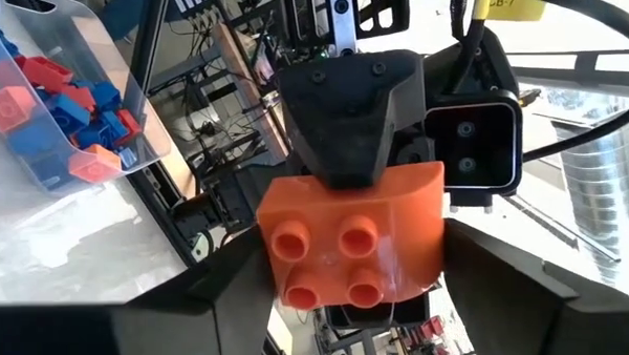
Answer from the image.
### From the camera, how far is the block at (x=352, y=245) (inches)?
About 3.4 inches.

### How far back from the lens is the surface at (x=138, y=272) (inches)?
17.0 inches from the camera.

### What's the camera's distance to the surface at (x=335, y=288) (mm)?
That's 94 millimetres.

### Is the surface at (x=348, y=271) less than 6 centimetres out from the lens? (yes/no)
no

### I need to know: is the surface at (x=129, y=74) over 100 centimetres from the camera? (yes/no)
no

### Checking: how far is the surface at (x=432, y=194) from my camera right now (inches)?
I'd say 3.6 inches.

